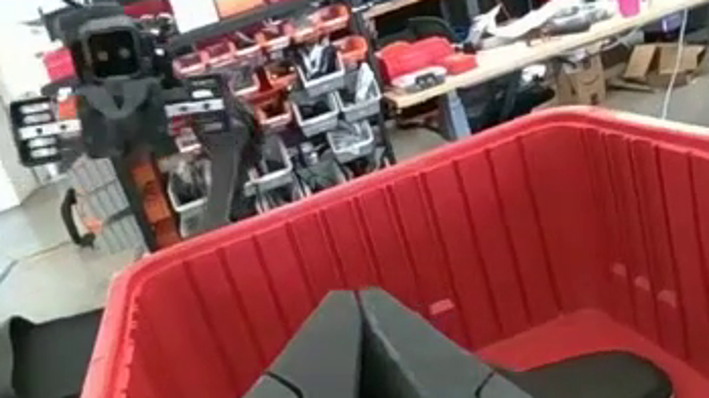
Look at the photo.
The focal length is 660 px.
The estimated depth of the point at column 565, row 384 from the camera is 54 cm.
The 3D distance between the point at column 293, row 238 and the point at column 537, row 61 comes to 208 cm.
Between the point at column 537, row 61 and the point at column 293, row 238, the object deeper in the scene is the point at column 537, row 61.
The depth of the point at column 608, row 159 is 56 cm.
